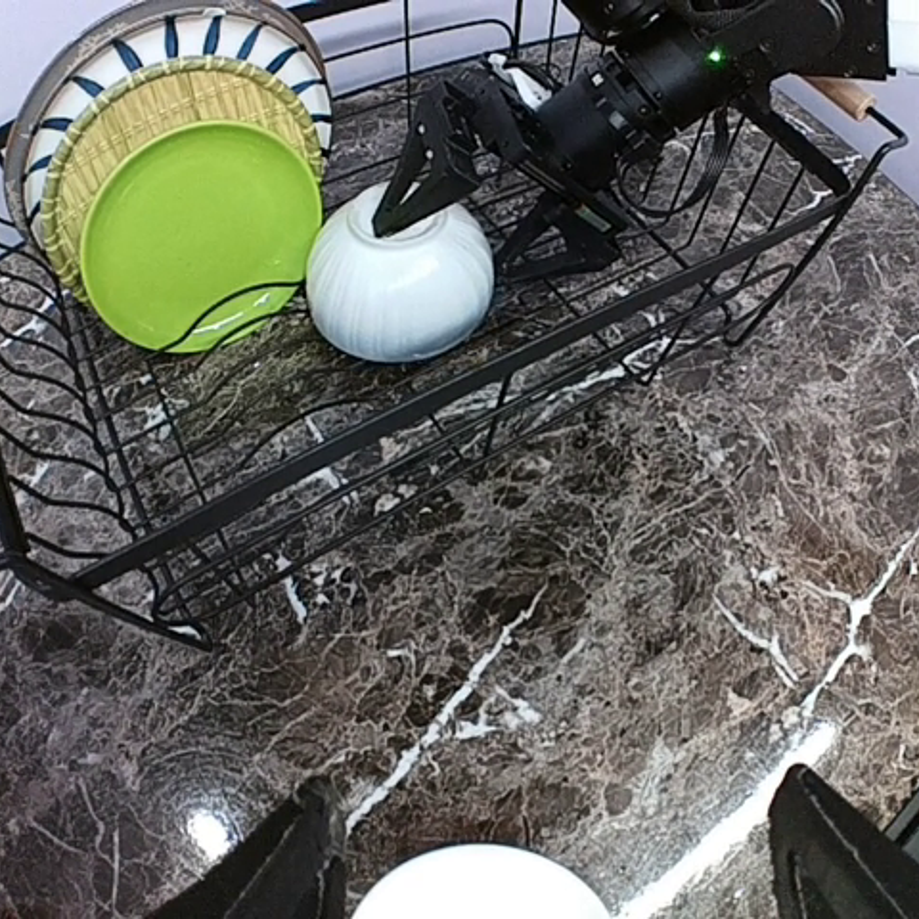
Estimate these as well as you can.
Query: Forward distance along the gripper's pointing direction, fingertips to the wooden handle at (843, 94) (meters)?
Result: roughly 0.287 m
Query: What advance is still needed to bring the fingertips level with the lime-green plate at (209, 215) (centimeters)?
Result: roughly 29.5 cm
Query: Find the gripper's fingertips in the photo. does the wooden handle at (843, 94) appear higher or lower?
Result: higher
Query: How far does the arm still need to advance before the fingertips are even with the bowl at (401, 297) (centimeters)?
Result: roughly 27.9 cm
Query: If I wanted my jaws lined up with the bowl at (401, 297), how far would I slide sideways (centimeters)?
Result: left 8.0 cm
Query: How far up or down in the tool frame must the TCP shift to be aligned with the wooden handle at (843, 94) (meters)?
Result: up 0.150 m
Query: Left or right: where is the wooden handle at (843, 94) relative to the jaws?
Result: right
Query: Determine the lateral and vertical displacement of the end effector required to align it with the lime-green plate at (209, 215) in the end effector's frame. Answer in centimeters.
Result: left 19.9 cm and up 8.4 cm
